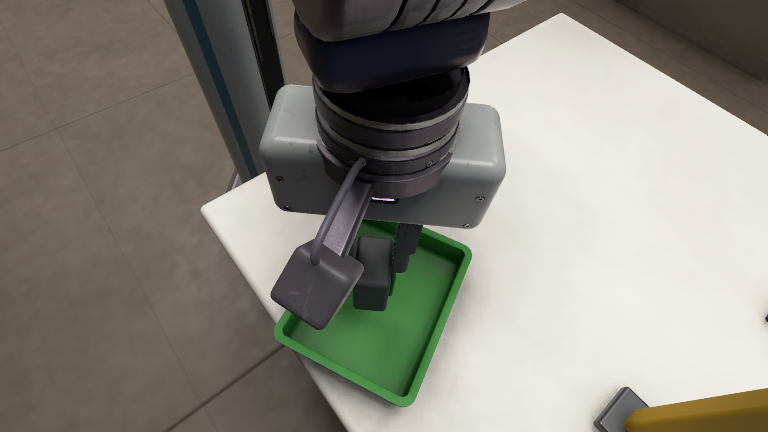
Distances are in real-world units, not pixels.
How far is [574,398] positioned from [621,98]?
45.3 cm

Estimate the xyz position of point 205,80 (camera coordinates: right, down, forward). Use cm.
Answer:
(-31.3, -23.7, 68.3)

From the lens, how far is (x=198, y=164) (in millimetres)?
1402

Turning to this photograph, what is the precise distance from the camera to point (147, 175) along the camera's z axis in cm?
136.5

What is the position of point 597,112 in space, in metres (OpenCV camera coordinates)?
(0.313, -0.152, 0.571)

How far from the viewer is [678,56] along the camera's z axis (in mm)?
1890

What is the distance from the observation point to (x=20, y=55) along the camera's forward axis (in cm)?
165.3

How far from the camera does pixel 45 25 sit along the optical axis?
176.5 centimetres

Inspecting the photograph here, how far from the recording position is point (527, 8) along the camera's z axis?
6.695 ft

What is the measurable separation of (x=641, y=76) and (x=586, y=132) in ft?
0.583

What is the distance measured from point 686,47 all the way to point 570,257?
2157 mm

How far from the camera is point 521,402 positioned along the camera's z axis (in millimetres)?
361

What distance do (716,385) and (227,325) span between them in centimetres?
107.2

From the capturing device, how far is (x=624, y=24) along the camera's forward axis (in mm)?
2010

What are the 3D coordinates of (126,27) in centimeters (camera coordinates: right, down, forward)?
(-118.1, -86.4, 178.7)

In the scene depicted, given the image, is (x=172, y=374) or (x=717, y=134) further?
(x=172, y=374)

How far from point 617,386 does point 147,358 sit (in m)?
1.121

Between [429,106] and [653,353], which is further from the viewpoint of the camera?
[653,353]

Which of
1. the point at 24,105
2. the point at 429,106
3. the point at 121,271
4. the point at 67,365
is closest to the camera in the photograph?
the point at 429,106

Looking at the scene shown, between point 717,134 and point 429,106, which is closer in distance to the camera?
point 429,106

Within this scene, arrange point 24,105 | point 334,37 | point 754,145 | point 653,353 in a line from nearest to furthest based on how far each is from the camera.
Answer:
point 334,37
point 653,353
point 754,145
point 24,105

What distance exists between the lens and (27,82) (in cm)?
157.2

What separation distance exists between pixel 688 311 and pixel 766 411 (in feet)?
0.732
